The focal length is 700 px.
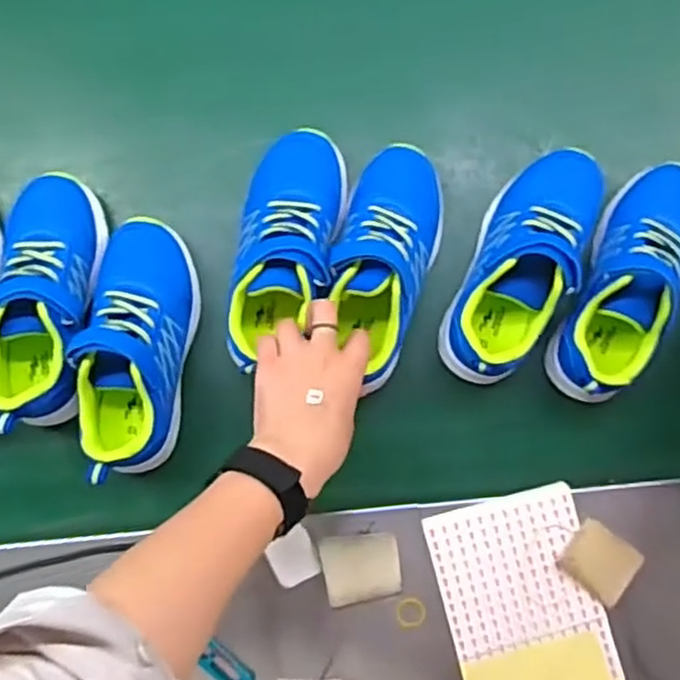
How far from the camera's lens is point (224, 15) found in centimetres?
69.9

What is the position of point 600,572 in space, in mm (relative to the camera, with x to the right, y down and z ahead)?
(204, 182, 547)

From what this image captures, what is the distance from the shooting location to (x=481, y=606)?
55.1 centimetres

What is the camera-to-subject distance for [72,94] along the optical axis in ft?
2.17

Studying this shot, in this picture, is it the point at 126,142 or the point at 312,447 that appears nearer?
the point at 312,447

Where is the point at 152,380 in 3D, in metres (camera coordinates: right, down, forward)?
(-0.144, 0.031, 0.538)

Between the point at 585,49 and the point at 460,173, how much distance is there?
19.8 cm

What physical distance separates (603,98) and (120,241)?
0.47 m

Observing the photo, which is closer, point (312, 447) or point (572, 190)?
point (312, 447)

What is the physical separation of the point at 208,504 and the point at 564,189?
37.0 centimetres

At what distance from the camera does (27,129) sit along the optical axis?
64.3cm

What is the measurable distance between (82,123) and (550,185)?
1.436 feet

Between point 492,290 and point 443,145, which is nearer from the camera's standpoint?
point 492,290

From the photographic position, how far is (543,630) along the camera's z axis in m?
0.55

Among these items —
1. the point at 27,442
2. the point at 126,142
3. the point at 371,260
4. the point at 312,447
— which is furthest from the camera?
the point at 126,142

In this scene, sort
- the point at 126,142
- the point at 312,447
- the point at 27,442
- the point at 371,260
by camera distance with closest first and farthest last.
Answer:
the point at 312,447 → the point at 371,260 → the point at 27,442 → the point at 126,142

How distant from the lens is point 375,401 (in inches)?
23.39

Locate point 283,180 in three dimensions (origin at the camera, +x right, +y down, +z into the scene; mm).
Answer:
(-46, -132, 575)

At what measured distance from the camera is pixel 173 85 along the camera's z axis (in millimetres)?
708

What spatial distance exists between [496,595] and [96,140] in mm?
552

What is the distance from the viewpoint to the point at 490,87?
711 millimetres

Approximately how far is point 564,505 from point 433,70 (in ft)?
1.47

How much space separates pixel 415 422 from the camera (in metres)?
0.60
